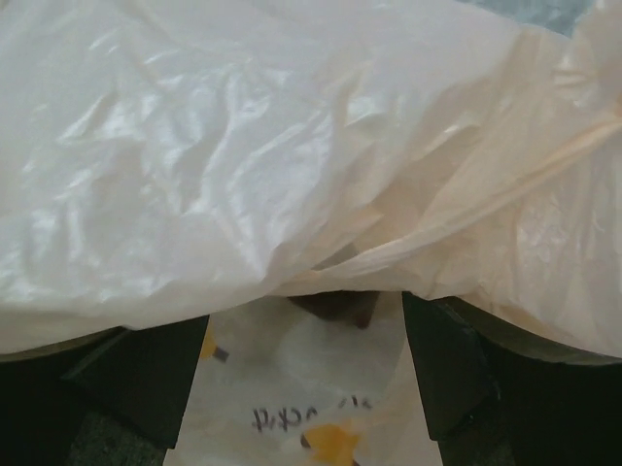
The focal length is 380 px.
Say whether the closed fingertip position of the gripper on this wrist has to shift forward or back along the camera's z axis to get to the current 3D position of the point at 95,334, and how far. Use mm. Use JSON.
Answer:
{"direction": "back", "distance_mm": 66}

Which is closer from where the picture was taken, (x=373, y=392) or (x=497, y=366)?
(x=497, y=366)

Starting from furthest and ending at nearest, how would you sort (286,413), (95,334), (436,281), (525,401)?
(286,413), (436,281), (95,334), (525,401)

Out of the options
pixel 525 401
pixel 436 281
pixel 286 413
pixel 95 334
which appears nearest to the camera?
pixel 525 401

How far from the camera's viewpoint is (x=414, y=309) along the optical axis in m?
0.130

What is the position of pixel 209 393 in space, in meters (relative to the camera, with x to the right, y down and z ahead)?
(-0.046, 0.068, 0.160)

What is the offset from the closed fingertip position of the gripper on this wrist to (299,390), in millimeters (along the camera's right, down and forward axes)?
(-3, 48, 9)

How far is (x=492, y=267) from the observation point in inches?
5.50

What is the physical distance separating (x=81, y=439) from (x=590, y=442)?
8.5cm

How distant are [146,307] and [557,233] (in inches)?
6.11

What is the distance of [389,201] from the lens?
12.9 cm

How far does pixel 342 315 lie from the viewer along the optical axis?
0.553 feet

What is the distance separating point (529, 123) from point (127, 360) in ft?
0.554

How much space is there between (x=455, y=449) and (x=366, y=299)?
0.269 feet

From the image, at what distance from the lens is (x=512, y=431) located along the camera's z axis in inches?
2.58

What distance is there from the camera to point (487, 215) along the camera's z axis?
137mm

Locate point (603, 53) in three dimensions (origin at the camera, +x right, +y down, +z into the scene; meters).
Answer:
(0.133, -0.083, 0.177)

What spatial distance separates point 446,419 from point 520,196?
92mm

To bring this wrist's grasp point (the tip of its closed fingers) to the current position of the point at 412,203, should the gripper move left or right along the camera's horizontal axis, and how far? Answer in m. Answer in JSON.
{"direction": "right", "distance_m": 0.038}

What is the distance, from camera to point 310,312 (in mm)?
168

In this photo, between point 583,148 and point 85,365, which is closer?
point 85,365

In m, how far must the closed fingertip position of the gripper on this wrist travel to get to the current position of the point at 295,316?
0.027

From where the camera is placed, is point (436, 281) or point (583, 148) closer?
point (436, 281)

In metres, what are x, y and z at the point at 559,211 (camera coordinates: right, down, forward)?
(0.100, -0.008, 0.158)

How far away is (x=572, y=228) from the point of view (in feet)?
0.521

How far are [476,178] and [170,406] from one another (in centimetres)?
12.7

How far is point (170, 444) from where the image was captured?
0.363 ft
